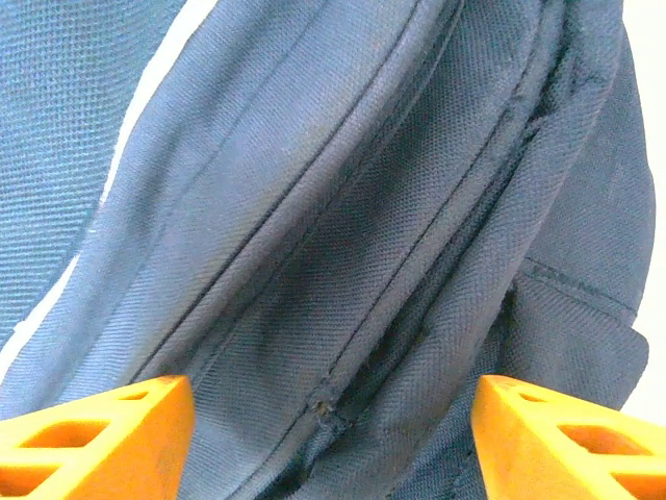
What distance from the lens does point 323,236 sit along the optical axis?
0.106 m

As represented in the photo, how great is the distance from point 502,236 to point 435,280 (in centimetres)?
2.0

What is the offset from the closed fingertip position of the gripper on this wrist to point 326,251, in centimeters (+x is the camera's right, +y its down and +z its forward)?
(-0.2, -3.3, 1.2)

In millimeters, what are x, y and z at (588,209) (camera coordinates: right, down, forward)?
(73, -11, 115)

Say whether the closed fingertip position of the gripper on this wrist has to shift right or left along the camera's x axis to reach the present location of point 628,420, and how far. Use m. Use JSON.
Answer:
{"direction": "right", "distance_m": 0.051}

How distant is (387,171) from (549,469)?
6.9 centimetres

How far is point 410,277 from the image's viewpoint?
99mm

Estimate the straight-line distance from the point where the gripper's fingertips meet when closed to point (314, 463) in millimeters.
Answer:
28

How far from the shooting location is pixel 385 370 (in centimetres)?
10.8

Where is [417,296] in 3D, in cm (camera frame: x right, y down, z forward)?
(2.3, 1.3, 10.6)

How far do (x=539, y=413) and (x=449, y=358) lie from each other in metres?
0.032

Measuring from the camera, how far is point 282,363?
0.105m

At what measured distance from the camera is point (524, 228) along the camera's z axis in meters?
0.101

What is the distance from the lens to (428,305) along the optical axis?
0.106m

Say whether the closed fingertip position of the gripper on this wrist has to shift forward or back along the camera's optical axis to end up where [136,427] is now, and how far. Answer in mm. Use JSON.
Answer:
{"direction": "back", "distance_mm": 24}

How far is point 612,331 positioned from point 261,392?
0.103 m

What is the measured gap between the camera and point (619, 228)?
118 millimetres

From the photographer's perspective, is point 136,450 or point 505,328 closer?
point 136,450

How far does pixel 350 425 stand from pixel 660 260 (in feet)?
0.382

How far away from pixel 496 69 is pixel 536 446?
3.16 inches

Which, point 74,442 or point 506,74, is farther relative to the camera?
point 506,74

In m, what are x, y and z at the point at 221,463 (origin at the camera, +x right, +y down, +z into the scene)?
(-0.029, 0.058, 0.109)

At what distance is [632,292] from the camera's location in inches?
4.80

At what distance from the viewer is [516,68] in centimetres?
9.5

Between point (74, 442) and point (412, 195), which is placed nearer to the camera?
point (74, 442)
